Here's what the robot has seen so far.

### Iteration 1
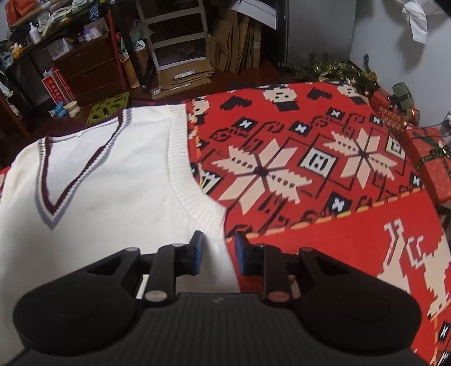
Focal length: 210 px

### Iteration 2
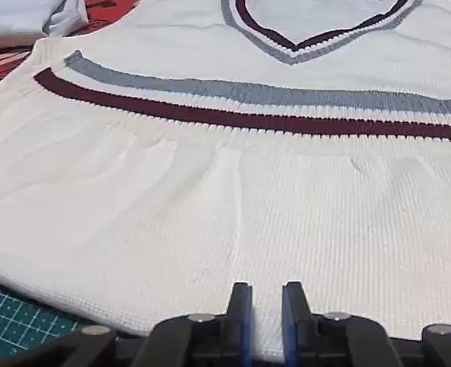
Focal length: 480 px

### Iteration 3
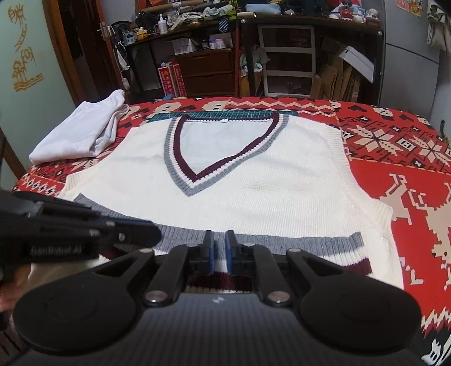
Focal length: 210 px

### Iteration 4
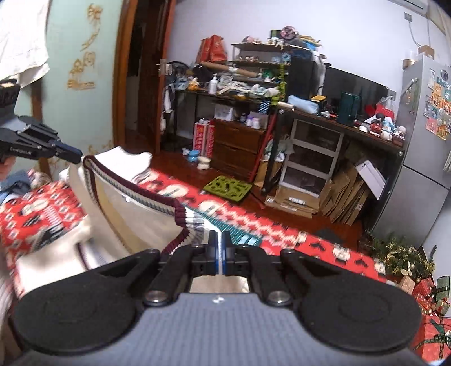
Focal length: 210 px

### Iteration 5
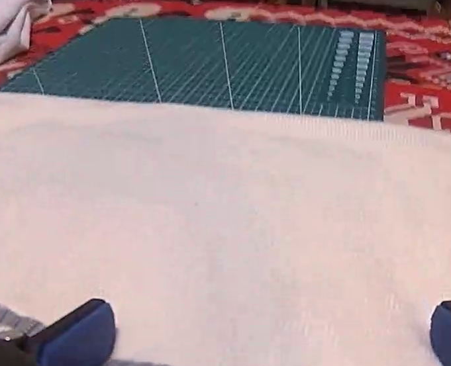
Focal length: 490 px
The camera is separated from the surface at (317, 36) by forty-four centimetres.
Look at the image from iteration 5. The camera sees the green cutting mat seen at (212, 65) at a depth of thirty-eight centimetres.
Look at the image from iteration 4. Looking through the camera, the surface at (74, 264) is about twenty-nine centimetres away.
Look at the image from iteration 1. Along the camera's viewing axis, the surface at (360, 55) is one hundred centimetres out.
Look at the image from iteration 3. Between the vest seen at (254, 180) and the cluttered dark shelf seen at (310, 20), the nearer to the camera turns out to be the vest.
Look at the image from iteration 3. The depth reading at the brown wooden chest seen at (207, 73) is one hundred fifty-one centimetres.
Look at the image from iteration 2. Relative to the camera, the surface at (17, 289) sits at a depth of nineteen centimetres.
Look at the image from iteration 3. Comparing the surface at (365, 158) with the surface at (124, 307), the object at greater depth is the surface at (365, 158).
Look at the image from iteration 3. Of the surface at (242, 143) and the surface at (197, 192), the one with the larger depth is the surface at (242, 143).
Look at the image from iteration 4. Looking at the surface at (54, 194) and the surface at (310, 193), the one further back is the surface at (310, 193).
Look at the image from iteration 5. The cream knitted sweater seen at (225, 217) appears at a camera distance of twenty centimetres.
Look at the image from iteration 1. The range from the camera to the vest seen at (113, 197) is twenty-one centimetres.
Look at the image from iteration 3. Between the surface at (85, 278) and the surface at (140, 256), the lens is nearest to the surface at (85, 278).
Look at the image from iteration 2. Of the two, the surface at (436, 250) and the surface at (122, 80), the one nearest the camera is the surface at (436, 250).
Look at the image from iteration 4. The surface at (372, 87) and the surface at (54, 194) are two hundred sixteen centimetres apart.
